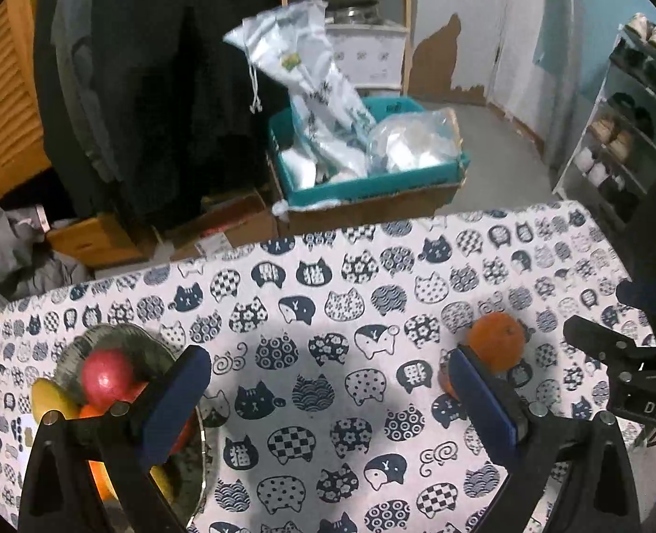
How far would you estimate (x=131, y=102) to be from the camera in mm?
309

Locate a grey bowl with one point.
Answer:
(141,346)

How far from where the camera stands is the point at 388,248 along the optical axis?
32.7 centimetres

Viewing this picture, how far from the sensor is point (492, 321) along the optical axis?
0.247 metres

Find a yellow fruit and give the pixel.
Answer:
[50, 401]

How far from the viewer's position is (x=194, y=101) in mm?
433

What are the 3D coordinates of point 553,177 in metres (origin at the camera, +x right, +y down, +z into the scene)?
(1.119, -0.438, 1.057)

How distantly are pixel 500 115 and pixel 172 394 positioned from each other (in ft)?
6.501

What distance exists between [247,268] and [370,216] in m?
0.278

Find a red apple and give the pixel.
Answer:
[108, 377]

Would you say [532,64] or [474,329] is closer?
[474,329]

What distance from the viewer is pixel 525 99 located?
1181 millimetres

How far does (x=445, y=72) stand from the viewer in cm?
128.6

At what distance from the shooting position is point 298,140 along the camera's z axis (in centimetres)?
52.4

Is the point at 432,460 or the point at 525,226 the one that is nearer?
the point at 432,460

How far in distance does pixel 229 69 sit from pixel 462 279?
1.574 ft

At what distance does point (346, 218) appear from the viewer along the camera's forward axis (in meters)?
0.496

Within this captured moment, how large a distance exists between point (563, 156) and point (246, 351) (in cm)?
157.4

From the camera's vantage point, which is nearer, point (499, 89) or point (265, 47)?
point (265, 47)

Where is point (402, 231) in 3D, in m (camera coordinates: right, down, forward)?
(0.089, -0.042, 0.337)
